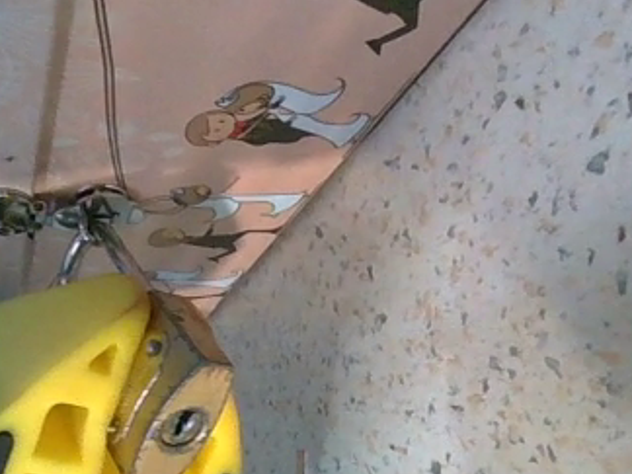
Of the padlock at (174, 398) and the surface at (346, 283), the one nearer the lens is the padlock at (174, 398).
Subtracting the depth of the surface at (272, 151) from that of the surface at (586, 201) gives -54 mm.
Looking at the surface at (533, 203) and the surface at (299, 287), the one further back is the surface at (299, 287).
